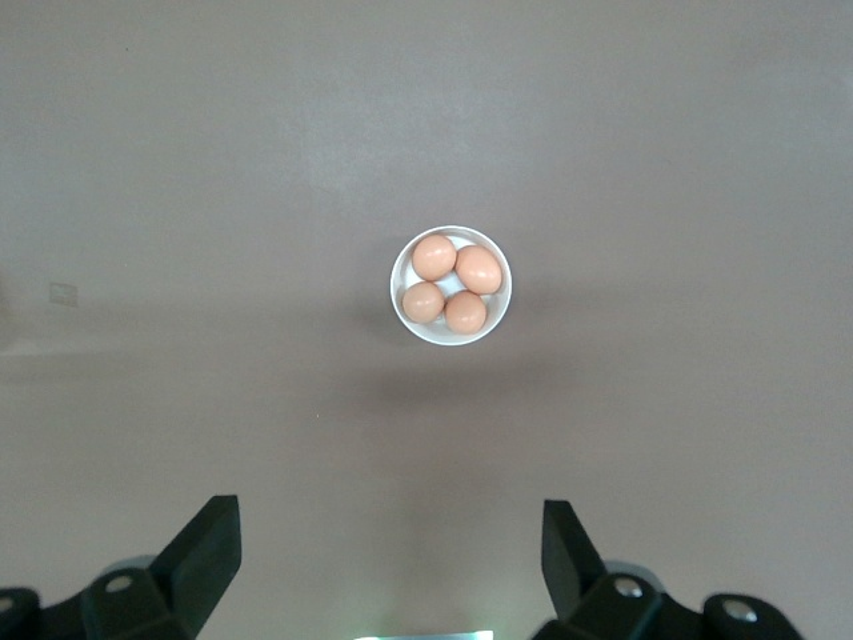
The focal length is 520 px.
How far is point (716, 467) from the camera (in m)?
0.607
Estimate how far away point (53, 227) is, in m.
0.539
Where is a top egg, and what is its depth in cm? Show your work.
Location: (477, 270)
Opposite edges: (479, 246), (479, 294)
Size in the image = 294 − 246 = 48 px
Actual size ≈ 4.7 cm
Depth = focal length × actual size / size in the image = 520 × 4.7 / 48 = 50.9 cm
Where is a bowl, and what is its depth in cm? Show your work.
Location: (436, 332)
Opposite edges: (391, 285), (511, 285)
Size in the image = 511 − 391 = 120 px
Actual size ≈ 12.1 cm
Depth = focal length × actual size / size in the image = 520 × 12.1 / 120 = 52.4 cm
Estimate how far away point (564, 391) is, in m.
0.584
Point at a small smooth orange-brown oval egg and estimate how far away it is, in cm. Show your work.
Location: (433, 256)
Opposite edges: (417, 273), (450, 240)
Size in the image = √((450 − 417)² + (273 − 240)²) = 47 px
Actual size ≈ 4.6 cm
Depth = focal length × actual size / size in the image = 520 × 4.6 / 47 = 50.9 cm
